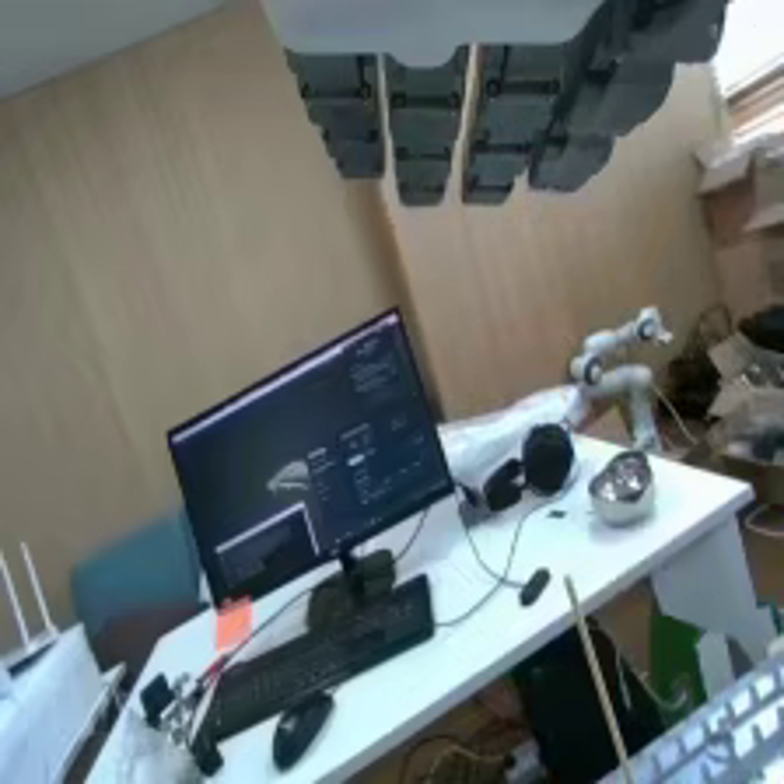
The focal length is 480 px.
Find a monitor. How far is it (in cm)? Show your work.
Pixel: (278, 481)
Endpoints: (194, 527), (424, 400)
Size in the image = sqrt((424 - 194)**2 + (527 - 400)**2) = 263 px
Physical size ~ 52.7 cm
Distance = focal length * physical size / size in the image = 480 * 52.7 / 263 = 96.2 cm
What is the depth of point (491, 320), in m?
2.657
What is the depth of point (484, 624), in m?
0.758
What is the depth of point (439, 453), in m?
1.022
